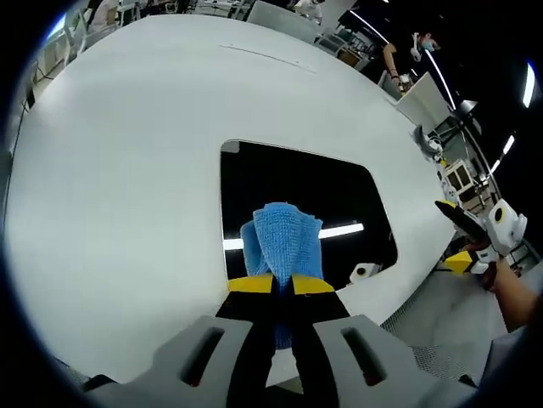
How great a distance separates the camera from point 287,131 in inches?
9.00

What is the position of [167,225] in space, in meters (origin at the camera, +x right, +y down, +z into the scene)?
(-0.086, 0.019, 0.120)

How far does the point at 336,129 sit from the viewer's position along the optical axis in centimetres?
29.3

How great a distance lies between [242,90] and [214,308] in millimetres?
279

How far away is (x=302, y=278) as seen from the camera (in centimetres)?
10.4

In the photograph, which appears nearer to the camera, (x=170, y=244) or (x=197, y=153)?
(x=170, y=244)

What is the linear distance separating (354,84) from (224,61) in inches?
22.71

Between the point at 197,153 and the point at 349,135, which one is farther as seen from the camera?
the point at 349,135

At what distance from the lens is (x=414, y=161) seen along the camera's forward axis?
47.2 centimetres

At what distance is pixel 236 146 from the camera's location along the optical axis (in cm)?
17.8

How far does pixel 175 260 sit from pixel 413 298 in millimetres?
328

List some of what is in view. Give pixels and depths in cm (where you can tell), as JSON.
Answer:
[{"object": "mirror", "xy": [339, 200]}, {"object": "counter", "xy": [127, 170], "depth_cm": 11.9}, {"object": "cleaning cloth", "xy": [282, 246], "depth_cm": 12.6}]

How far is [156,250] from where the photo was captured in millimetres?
109

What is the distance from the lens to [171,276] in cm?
10.6

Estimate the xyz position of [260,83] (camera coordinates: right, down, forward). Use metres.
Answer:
(-0.033, -0.205, 0.267)

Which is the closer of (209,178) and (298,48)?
(209,178)

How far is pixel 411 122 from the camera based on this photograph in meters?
0.97

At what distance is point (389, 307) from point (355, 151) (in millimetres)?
254
